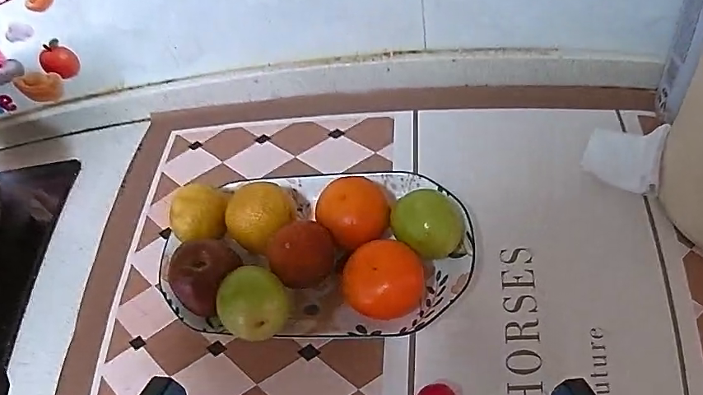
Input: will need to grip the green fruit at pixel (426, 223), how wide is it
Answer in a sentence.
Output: The green fruit at pixel (426, 223) has a width of 5.9 centimeters.
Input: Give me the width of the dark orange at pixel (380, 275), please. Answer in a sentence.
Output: The width across the dark orange at pixel (380, 275) works out to 6.2 centimeters.
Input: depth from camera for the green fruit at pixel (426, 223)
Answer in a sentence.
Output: The depth of the green fruit at pixel (426, 223) is 39.2 centimeters.
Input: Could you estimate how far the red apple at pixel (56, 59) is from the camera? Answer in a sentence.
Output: Seen from the camera, the red apple at pixel (56, 59) lies at a depth of 52.2 centimeters.
